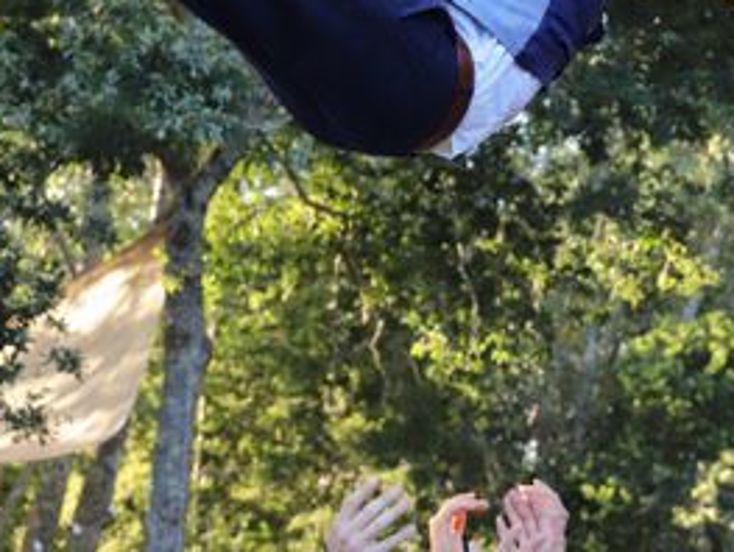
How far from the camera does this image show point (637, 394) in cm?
3043

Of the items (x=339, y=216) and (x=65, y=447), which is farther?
(x=339, y=216)

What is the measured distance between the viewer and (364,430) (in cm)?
3022

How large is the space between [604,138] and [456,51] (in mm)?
10291

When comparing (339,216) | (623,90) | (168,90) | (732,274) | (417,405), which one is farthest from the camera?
(732,274)

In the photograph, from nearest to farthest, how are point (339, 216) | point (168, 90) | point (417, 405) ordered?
point (168, 90), point (339, 216), point (417, 405)

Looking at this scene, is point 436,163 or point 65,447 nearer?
point 65,447

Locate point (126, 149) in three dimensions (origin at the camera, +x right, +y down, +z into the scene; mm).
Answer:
(-1390, -737, 11651)

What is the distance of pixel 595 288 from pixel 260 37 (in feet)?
45.8

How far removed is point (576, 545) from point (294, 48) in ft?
88.5

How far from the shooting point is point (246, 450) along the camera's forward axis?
32.8 meters

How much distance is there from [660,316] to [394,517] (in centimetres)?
2713

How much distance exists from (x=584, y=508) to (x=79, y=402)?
1803 centimetres

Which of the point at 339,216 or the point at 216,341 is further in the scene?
the point at 216,341

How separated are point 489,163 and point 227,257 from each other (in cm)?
682

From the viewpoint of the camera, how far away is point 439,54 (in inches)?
162

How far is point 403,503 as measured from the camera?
3813 mm

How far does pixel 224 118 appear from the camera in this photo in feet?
37.6

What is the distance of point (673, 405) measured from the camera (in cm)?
3022

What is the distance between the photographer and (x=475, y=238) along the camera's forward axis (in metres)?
16.1

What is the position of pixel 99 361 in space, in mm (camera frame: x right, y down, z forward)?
(-1811, 573, 13659)

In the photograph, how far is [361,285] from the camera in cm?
1727

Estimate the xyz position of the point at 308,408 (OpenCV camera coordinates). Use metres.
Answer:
(-0.91, 2.06, 31.35)
